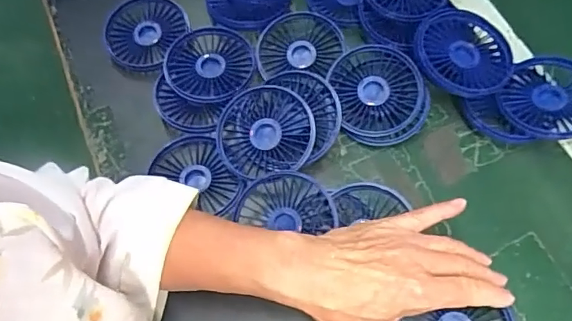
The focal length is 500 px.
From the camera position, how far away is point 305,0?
528mm

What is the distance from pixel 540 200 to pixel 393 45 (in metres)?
0.191

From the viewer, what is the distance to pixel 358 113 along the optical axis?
1.562 ft

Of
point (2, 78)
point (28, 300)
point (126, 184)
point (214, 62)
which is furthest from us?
point (2, 78)

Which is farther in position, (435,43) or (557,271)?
(435,43)

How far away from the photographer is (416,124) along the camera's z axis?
18.09 inches

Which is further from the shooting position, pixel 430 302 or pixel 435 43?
pixel 435 43

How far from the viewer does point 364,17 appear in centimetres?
49.6

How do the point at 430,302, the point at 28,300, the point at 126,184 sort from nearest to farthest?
the point at 28,300
the point at 430,302
the point at 126,184

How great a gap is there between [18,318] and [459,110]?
38.6 centimetres

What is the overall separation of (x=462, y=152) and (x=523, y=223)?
3.14 inches

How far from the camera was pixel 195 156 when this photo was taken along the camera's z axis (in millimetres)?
478

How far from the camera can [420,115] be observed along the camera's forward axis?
1.520 ft

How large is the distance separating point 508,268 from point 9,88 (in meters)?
1.318

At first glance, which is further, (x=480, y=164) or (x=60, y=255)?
(x=480, y=164)

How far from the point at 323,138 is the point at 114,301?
0.239 meters

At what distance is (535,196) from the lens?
43.4cm

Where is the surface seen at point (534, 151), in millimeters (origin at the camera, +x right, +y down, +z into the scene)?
(222, -8, 448)

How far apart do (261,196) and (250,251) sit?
9.5cm

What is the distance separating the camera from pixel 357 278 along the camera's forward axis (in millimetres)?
348

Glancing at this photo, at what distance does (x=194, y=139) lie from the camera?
47.2 centimetres

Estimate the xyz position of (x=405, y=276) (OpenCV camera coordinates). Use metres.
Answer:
(0.083, 0.080, 0.345)

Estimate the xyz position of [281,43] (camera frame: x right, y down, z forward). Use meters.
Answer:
(-0.004, -0.119, 0.509)
